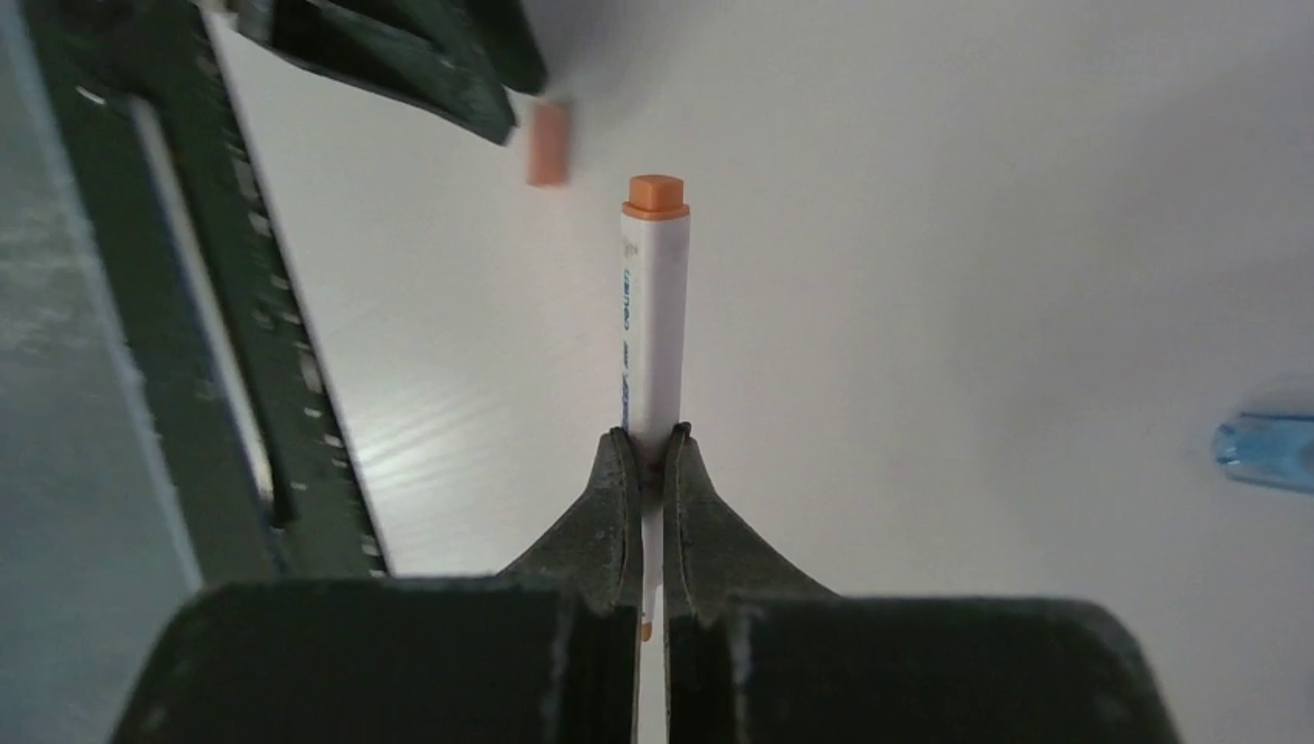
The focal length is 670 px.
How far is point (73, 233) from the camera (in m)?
0.366
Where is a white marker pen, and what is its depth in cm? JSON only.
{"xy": [654, 213], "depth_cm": 11.8}
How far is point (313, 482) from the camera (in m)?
0.322
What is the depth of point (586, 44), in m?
0.257
